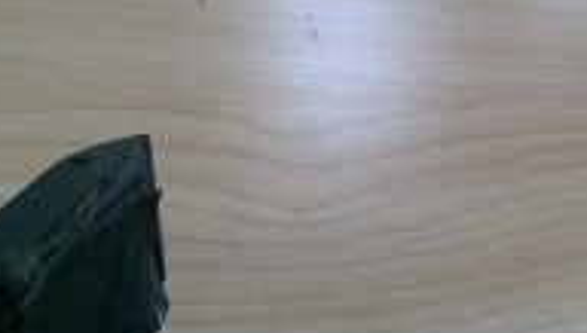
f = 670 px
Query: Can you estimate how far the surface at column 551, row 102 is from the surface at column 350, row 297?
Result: About 10.9 cm
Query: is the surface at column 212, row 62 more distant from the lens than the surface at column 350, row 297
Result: Yes
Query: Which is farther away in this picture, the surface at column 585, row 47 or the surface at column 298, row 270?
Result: The surface at column 585, row 47
